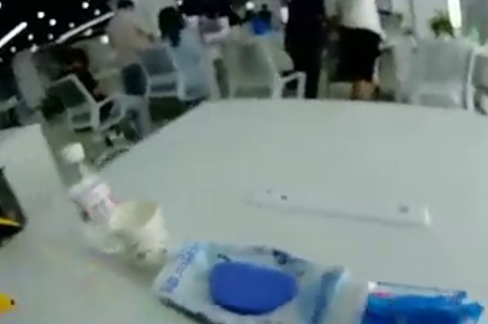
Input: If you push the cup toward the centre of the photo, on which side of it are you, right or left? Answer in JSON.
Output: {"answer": "left"}
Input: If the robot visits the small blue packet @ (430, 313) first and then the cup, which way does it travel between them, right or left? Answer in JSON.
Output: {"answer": "left"}
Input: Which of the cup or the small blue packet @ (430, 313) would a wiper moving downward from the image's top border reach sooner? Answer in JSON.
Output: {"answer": "the cup"}
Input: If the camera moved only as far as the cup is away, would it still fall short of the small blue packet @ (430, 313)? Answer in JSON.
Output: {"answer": "no"}
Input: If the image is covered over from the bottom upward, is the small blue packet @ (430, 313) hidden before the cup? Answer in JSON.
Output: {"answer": "yes"}
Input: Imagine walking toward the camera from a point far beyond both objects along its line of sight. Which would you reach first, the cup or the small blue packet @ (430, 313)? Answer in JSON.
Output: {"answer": "the cup"}
